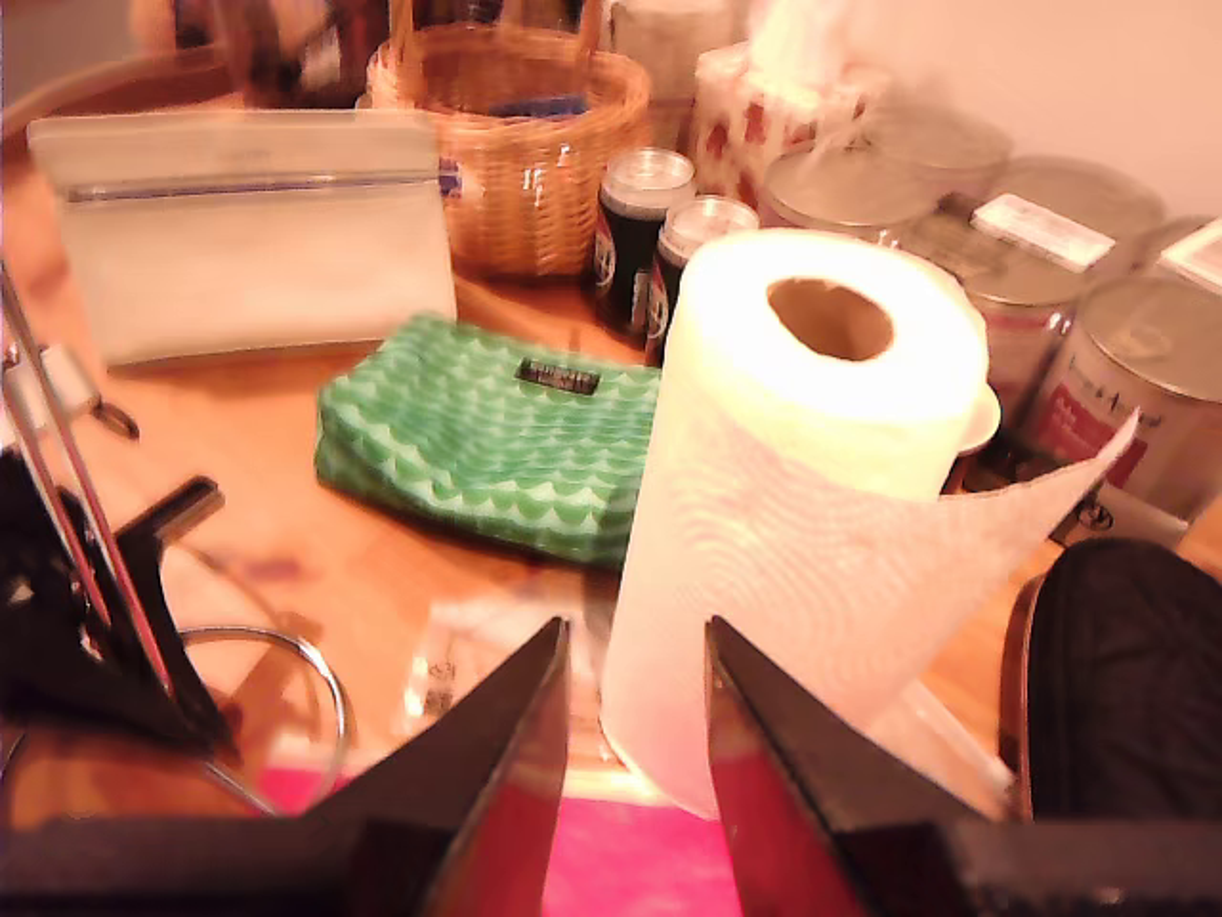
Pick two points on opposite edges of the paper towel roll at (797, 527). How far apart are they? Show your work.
True size ~ 12.1 cm
Edges: (656, 412), (942, 645)
Apparent size = sqrt((942 - 656)**2 + (645 - 412)**2) = 369 px
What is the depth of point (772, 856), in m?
0.094
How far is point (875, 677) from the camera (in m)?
0.283
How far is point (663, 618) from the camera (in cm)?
30.0
